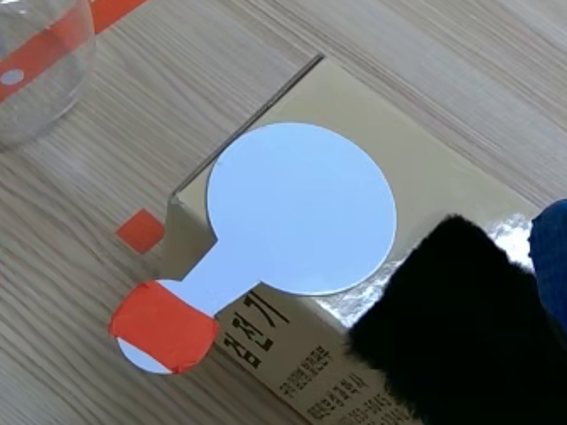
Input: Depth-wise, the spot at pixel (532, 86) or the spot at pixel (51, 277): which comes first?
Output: The spot at pixel (51, 277)
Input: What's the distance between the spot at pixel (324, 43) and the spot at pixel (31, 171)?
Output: 19.6 cm
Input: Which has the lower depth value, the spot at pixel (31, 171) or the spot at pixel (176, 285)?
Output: The spot at pixel (176, 285)
